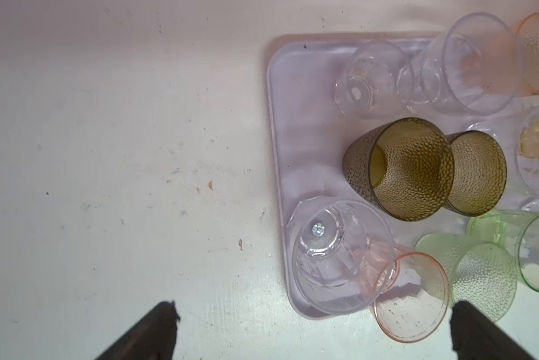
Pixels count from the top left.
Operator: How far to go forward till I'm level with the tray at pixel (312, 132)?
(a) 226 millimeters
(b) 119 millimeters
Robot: a
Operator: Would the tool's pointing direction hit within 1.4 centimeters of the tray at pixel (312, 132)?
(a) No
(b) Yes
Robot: a
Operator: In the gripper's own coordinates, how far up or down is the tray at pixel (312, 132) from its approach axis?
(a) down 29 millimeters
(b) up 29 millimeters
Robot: a
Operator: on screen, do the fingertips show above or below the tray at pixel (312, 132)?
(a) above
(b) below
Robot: b
